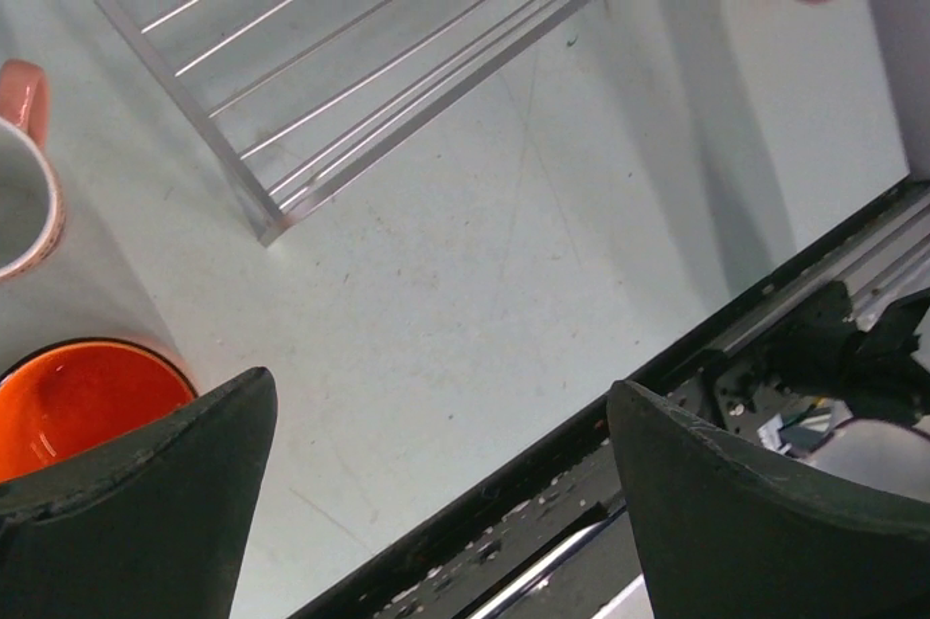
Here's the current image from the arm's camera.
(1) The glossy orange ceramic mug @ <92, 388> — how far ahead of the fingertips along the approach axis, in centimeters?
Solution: around 9cm
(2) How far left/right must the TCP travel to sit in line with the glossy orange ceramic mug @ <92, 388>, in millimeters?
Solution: 187mm left
